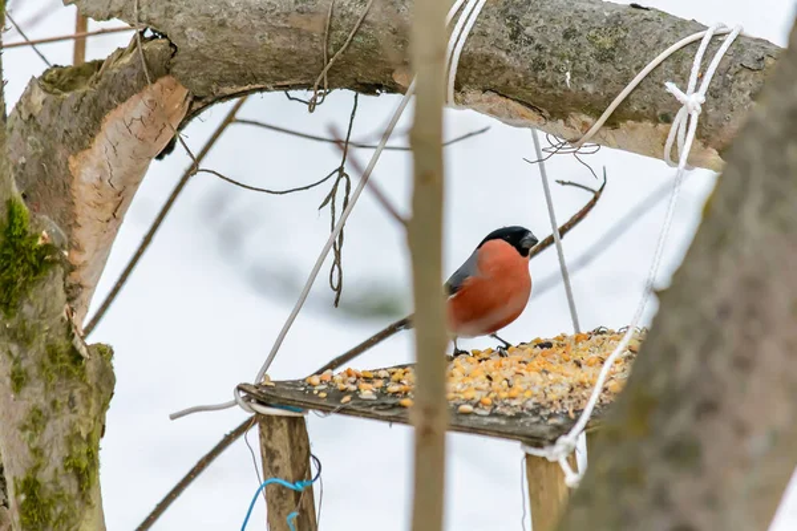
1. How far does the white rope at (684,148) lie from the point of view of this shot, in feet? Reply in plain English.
It's about 4.3 feet away.
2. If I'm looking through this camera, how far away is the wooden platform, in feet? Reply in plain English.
Approximately 4.1 feet.
